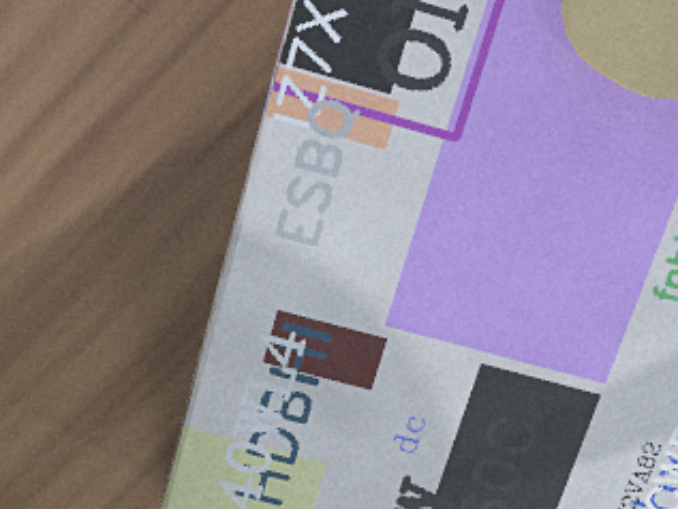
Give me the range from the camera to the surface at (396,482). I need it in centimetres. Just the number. 16.3
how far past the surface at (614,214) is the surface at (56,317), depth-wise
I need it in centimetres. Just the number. 5.4
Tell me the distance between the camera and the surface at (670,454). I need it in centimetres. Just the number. 16.5
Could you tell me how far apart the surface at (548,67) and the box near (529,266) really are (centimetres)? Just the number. 2.9
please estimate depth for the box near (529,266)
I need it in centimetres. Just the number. 15.7
